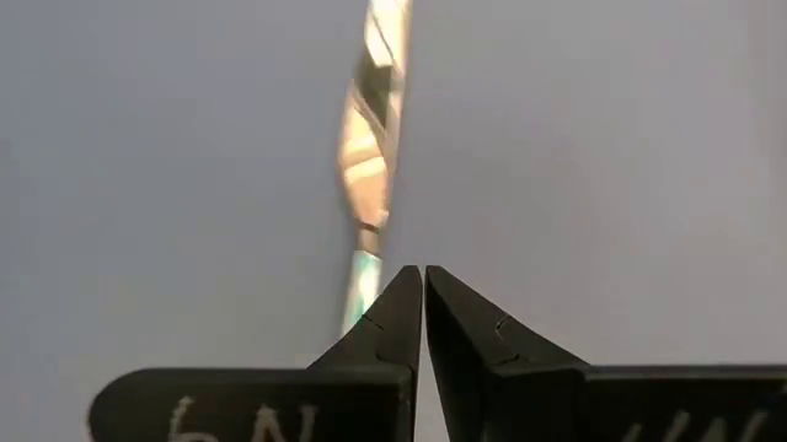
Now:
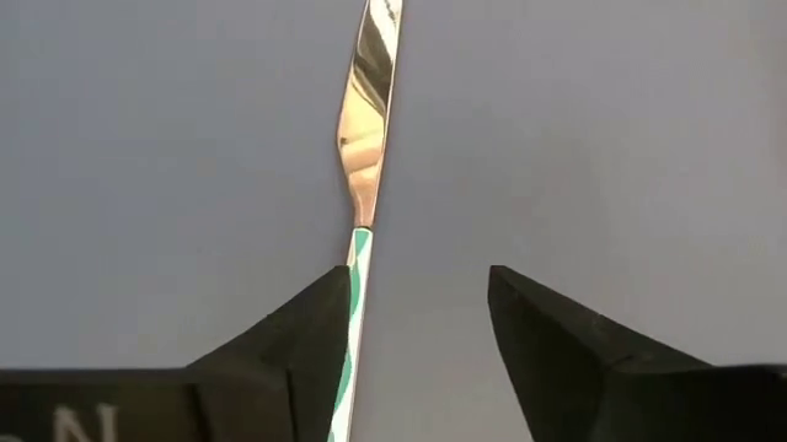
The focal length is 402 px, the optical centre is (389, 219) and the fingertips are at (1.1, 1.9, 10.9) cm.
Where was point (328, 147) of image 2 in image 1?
[330, 159]
